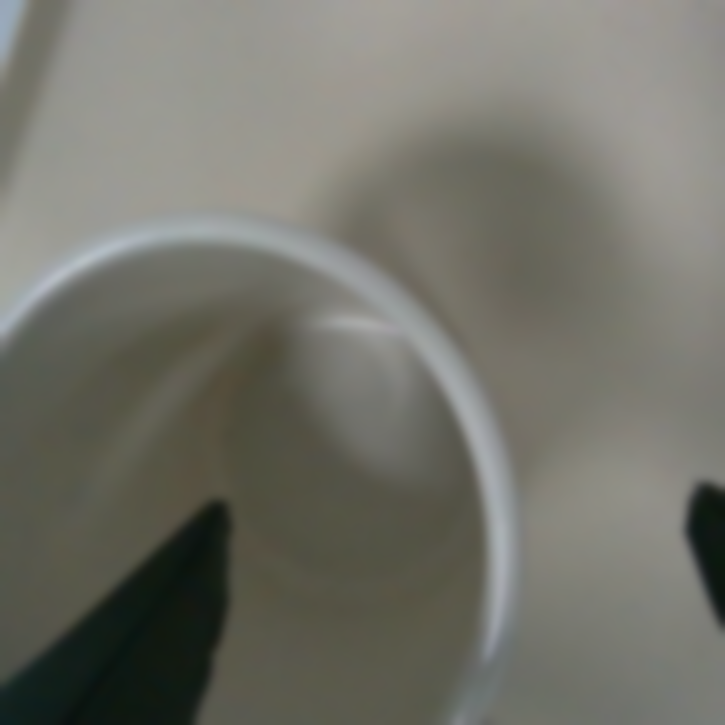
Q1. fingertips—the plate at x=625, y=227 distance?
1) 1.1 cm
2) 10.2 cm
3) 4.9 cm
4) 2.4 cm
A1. 2)

